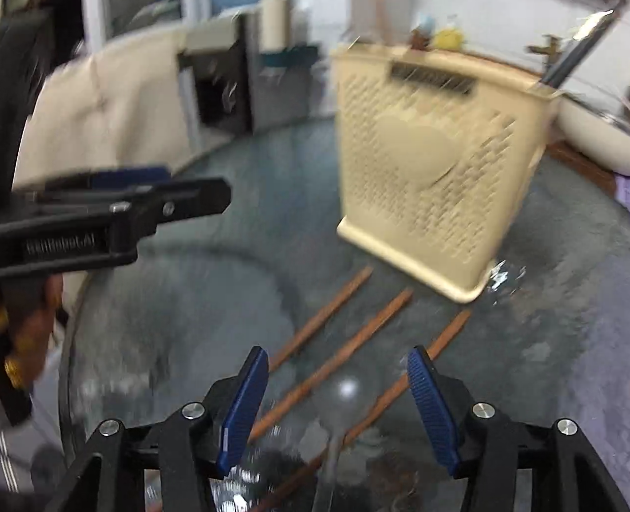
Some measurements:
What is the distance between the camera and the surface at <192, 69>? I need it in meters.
Roughly 0.864 meters from the viewpoint.
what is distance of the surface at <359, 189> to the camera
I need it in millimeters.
Approximately 227 millimeters.
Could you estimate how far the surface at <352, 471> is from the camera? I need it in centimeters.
The depth is 12.9 centimeters.
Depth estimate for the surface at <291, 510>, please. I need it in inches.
About 4.5 inches from the camera.
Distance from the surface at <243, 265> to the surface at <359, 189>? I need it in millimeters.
112 millimeters
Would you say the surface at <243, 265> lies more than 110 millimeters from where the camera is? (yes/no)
Yes.
